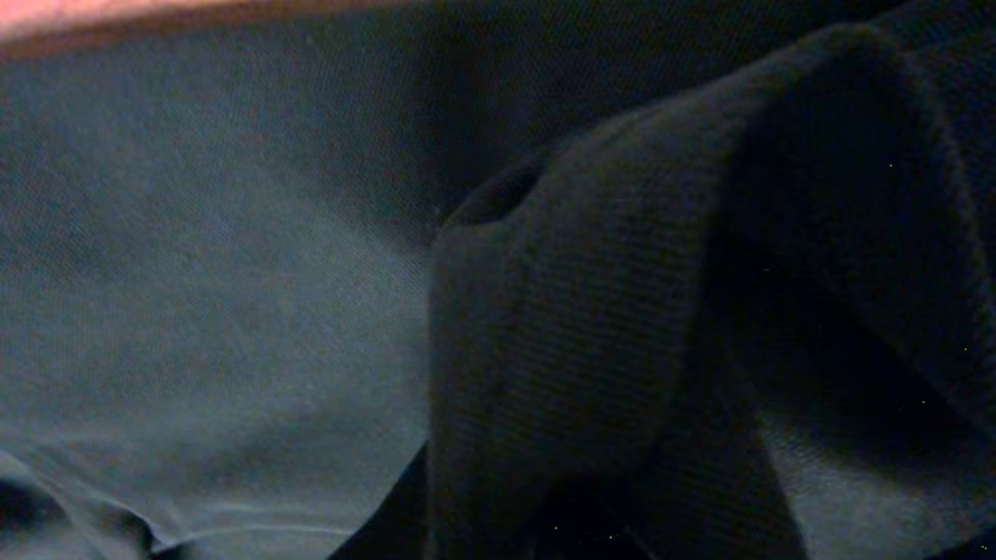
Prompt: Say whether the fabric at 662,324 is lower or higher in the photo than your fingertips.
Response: The fabric at 662,324 is higher in the photo.

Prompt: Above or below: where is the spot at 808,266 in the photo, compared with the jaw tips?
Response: In the photo, the spot at 808,266 is above the jaw tips.

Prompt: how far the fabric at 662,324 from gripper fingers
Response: The fingertips are 4.4cm from the fabric at 662,324.

